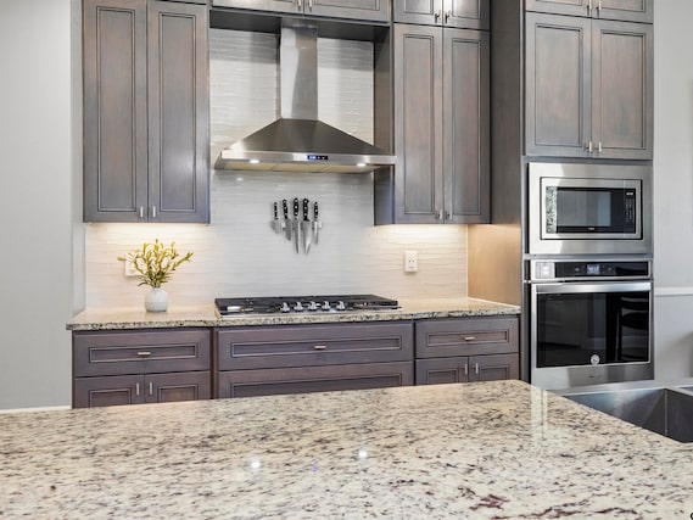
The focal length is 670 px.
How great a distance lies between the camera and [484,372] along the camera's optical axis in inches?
138

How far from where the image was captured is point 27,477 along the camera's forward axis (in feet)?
3.41

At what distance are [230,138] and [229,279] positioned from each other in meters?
0.80

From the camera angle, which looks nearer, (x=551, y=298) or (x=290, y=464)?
(x=290, y=464)

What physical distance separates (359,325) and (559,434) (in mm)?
2049

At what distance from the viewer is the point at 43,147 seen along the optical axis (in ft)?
9.86

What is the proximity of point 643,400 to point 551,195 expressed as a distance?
1.98m

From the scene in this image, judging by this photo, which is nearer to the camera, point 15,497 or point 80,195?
point 15,497

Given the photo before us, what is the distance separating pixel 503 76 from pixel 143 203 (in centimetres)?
206

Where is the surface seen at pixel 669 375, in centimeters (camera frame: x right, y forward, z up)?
(211, 437, -76)

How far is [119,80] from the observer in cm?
331

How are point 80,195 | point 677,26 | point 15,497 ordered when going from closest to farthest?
point 15,497, point 80,195, point 677,26

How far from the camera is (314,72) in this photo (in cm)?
373

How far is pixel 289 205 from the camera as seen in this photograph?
12.7 ft

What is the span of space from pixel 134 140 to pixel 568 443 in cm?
274

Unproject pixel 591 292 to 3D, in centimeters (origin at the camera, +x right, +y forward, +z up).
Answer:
(132, 360, -18)

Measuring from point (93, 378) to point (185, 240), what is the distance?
98cm

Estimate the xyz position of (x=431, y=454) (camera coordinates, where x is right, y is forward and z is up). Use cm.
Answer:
(15, 115, -33)

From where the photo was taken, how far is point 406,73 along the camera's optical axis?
3.70 m

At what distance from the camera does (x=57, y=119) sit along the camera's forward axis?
302 cm

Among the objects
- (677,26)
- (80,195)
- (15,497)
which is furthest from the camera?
(677,26)

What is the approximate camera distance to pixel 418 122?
146 inches

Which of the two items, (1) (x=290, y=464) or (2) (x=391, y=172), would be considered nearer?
(1) (x=290, y=464)
